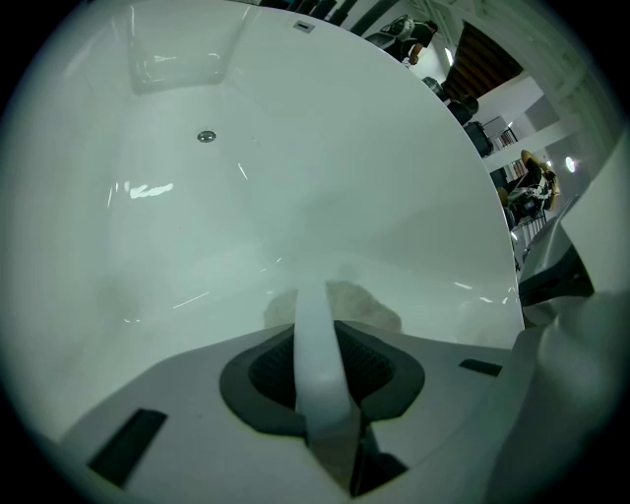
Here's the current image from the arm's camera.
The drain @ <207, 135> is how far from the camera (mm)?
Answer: Approx. 358 mm.
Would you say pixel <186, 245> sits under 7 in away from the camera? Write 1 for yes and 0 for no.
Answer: 0
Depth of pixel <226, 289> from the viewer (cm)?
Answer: Approx. 30.3 cm.
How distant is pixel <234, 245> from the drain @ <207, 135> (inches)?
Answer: Approx. 16.2 in.
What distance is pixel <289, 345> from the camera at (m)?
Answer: Approx. 0.082 m.
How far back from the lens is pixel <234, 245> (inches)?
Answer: Approx. 13.3 in.
